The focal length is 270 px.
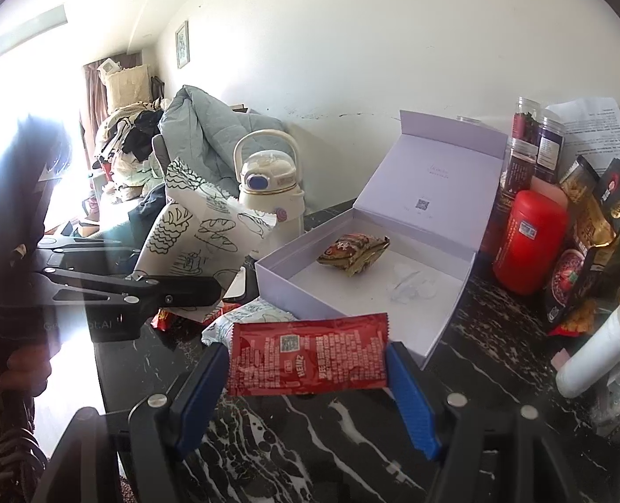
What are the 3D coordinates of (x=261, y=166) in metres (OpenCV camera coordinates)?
(-0.064, -0.116, 0.350)

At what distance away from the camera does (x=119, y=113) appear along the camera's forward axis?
71.00 inches

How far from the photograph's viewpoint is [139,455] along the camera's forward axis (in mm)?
42

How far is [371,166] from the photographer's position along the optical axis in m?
0.794

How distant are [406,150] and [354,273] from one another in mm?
286

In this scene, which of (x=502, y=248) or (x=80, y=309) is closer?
(x=80, y=309)

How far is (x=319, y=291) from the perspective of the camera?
367mm

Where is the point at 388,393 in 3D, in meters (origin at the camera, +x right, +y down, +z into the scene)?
(0.080, 0.141, 0.237)

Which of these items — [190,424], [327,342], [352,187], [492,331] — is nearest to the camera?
[190,424]

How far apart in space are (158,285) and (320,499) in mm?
205

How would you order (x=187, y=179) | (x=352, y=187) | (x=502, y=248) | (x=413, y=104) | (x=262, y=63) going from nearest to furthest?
1. (x=187, y=179)
2. (x=502, y=248)
3. (x=413, y=104)
4. (x=352, y=187)
5. (x=262, y=63)

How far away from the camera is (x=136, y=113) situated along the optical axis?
1864mm

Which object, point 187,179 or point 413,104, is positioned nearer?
point 187,179

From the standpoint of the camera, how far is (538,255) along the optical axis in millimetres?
301

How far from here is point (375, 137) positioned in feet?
2.425

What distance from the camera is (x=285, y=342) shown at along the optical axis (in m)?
0.120

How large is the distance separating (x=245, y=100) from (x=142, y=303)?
4.400ft

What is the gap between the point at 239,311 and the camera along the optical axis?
0.272m

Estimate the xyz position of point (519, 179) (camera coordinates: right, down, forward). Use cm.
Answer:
(34.7, -12.9, 34.1)

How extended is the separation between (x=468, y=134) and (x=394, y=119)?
0.948 ft

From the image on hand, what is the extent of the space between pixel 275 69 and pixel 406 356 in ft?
3.824

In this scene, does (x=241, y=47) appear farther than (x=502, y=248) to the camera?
Yes

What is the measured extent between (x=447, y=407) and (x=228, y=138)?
956mm
